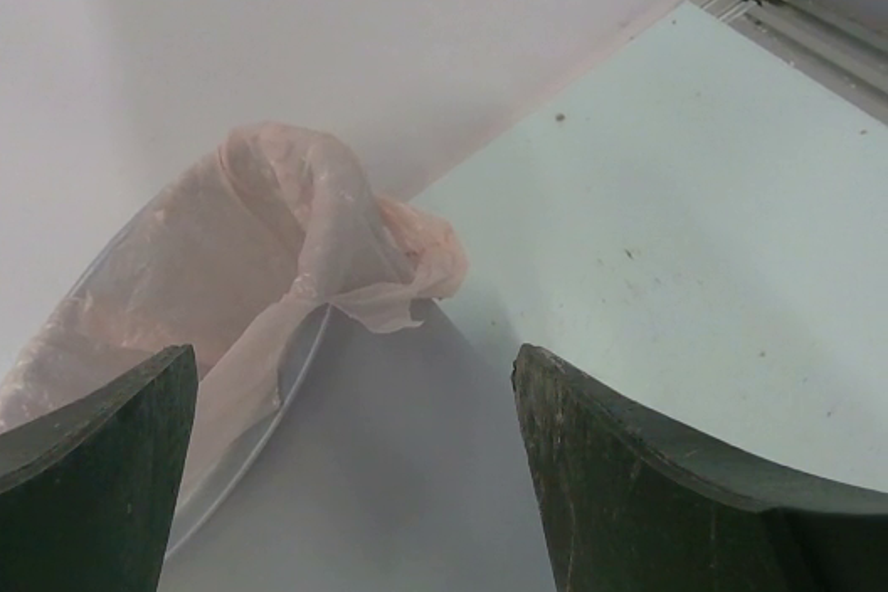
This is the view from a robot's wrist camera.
Q1. From the wrist camera view, how far is the bin seen at 369,486 from the fingertips? A rough figure will do. Use a full sentence.
A1. The bin seen at 369,486 is located 5 inches from the end effector's fingertips.

